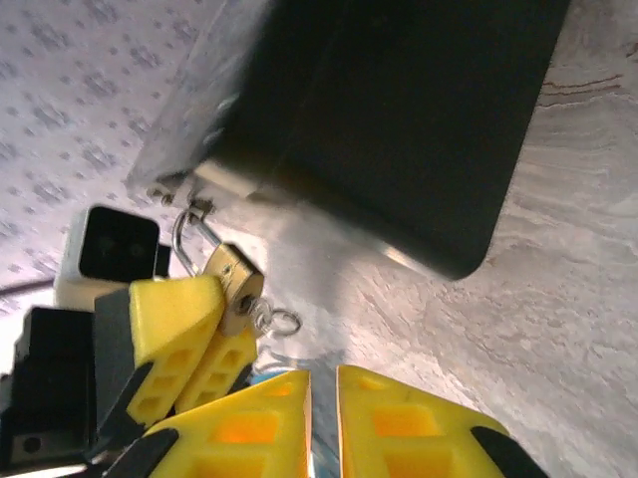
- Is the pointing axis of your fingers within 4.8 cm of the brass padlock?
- yes
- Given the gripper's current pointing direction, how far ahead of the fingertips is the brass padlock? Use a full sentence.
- Moving straight along its axis, the tool tip reaches the level of the brass padlock after 6 cm.
